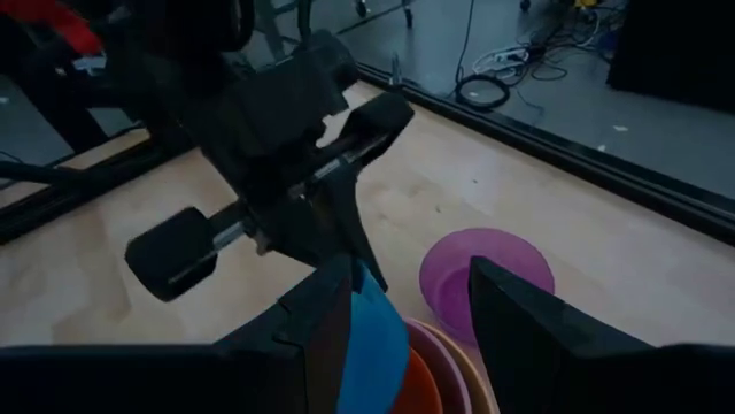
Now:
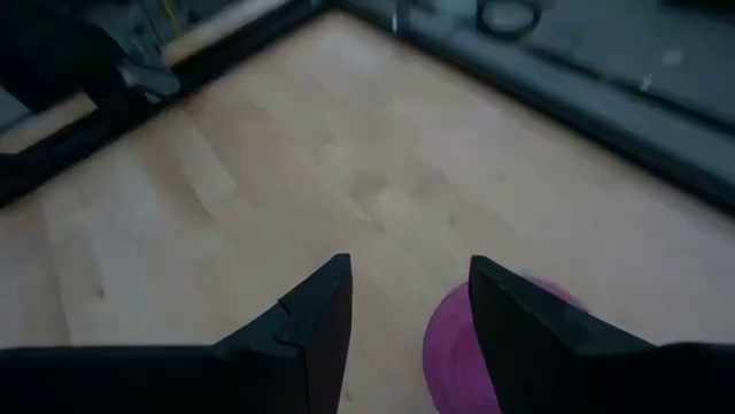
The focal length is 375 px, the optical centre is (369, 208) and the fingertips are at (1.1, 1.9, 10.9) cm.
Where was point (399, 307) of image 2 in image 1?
[400, 266]
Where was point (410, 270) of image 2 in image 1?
[408, 242]
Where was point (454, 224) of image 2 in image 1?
[440, 212]
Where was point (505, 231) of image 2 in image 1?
[480, 216]
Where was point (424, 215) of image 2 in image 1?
[418, 207]
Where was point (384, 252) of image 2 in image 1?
[387, 231]
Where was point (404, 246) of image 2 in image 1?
[403, 227]
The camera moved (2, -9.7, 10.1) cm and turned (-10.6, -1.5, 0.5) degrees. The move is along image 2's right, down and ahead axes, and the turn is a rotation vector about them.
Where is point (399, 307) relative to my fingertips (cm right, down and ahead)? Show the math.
In image 1: (400, 266)
Lens distortion: small
With the camera's turn undone = (400, 266) rotated by (10.6, 1.5, -0.5) degrees = (410, 196)
Shift in y = 196 - 307 = -111 px
Pixels from centre = 196 - 208 = -12 px
Depth = (focal length * move down - pixels from centre * move ahead) / shift = (375 * (-9.7) - (-12) * 10.1) / (-111) = (-3637.5 - (-121.2)) / (-111) = -3516.3 / (-111) = 31.7 cm
Right of the camera = (x - centre x) * depth / focal length = (399 - 369) * 31.7 / 375 = 2.5 cm
Down from the camera = (y - centre y) * depth / focal length = (307 - 208) * 31.7 / 375 = 8.4 cm
From the fingertips = (right, down, depth) - fingertips = (2.5, 8.4, 31.7) - (1.1, 1.9, 10.9) = (1.4, 6.5, 20.8) cm
Between the fingers? no
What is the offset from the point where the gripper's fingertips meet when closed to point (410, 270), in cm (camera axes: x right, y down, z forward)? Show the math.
In image 1: (408, 242)
Lens distortion: small
With the camera's turn undone = (408, 242) rotated by (10.6, 1.5, -0.5) degrees = (418, 172)
Shift in y = 172 - 270 = -98 px
Pixels from centre = 172 - 208 = -36 px
Depth = (focal length * move down - pixels from centre * move ahead) / shift = (375 * (-9.7) - (-36) * 10.1) / (-98) = (-3637.5 - (-363.6)) / (-98) = -3273.9 / (-98) = 33.4 cm
Right of the camera = (x - centre x) * depth / focal length = (410 - 369) * 33.4 / 375 = 3.7 cm
Down from the camera = (y - centre y) * depth / focal length = (270 - 208) * 33.4 / 375 = 5.5 cm
From the fingertips = (right, down, depth) - fingertips = (3.7, 5.5, 33.4) - (1.1, 1.9, 10.9) = (2.6, 3.6, 22.5) cm
Between the fingers? no
